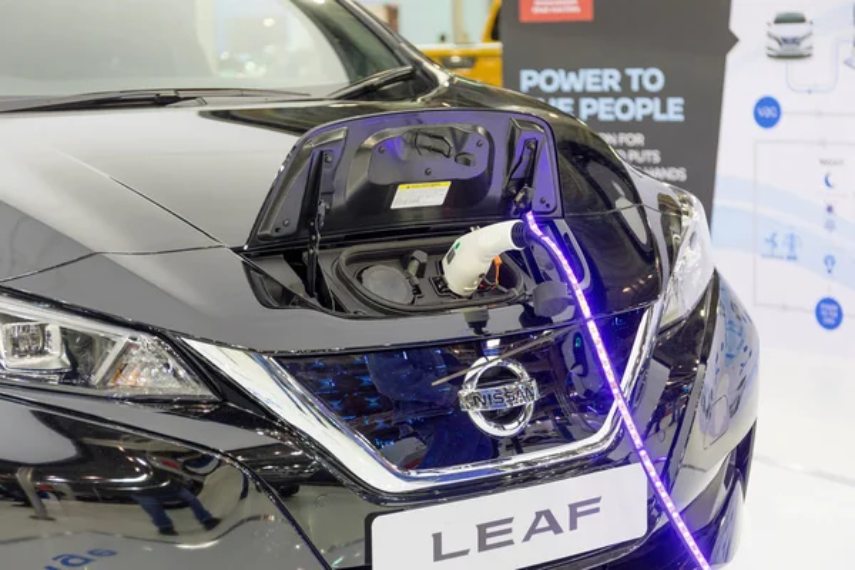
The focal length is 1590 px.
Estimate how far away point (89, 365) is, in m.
2.65
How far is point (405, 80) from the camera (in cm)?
407.6
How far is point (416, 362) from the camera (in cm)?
276.2
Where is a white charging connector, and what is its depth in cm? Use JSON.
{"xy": [480, 254], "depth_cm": 293.2}
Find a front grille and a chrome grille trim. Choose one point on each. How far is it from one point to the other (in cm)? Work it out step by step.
Front grille: pixel (438, 413), depth ≈ 276.4 cm
Chrome grille trim: pixel (381, 468), depth ≈ 268.4 cm
Difference across the image ≈ 12.9 cm
Depth difference = 276.4 - 268.4 = 8.0 cm
Distance = √(difference across the image² + depth difference²) = √(12.9² + 8.0²) = 15.2 cm
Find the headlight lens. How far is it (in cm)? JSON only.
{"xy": [688, 261], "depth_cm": 329.5}
